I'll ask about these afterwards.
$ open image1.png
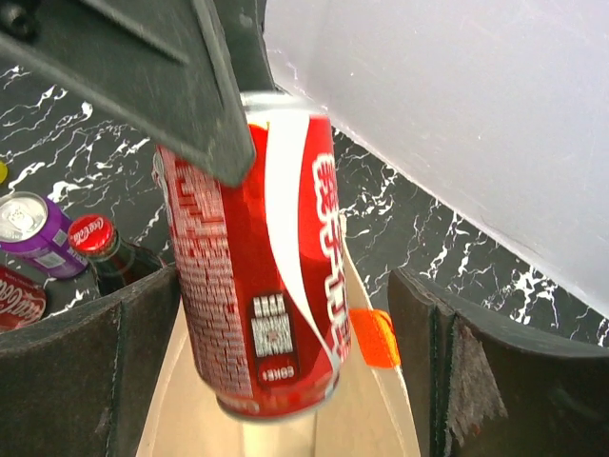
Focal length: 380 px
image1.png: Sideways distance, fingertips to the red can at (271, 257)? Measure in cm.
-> left: 0.3cm
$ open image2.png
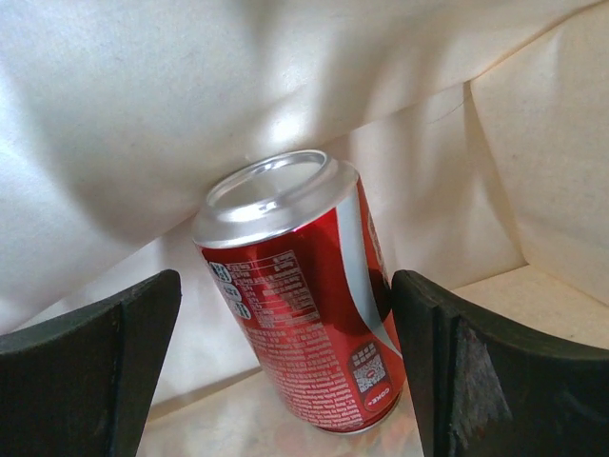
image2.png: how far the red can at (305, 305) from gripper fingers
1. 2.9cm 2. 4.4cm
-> 1
